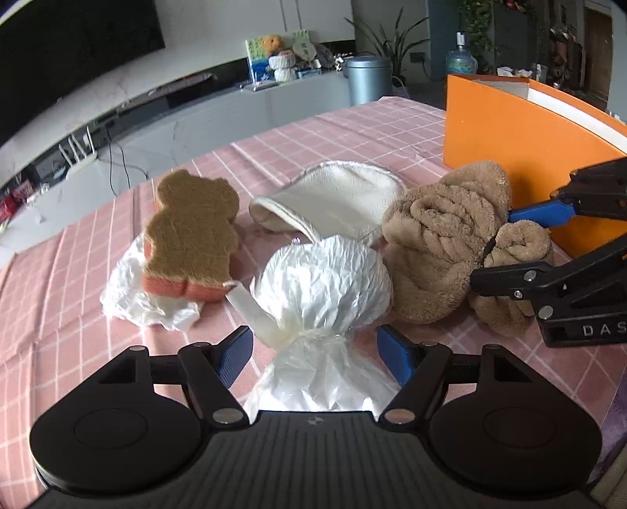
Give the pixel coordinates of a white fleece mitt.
337,200
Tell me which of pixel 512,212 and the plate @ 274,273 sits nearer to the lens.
Can't see any plate.
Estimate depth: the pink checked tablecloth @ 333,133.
42.0 cm.
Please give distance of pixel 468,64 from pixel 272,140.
222.7 cm.
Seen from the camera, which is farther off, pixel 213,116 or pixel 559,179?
Pixel 213,116.
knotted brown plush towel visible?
Yep.
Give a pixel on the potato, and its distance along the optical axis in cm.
No potato in view.
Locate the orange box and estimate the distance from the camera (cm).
510,133, 21.0 cm
